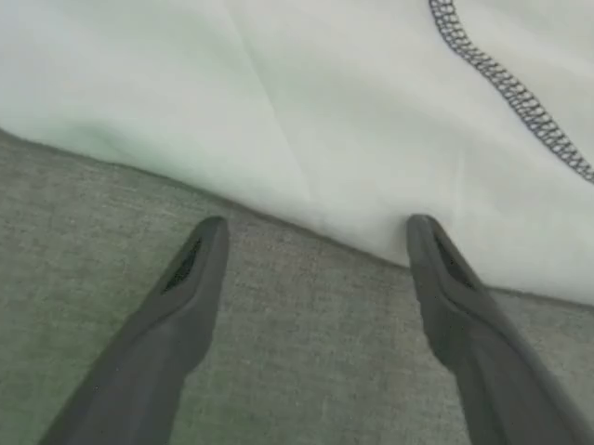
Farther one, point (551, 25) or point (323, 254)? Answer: point (551, 25)
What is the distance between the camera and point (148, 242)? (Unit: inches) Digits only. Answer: 4
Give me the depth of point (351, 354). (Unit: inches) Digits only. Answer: 4
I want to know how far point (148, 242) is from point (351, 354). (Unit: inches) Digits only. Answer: 2
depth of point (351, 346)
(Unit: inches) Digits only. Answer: 4
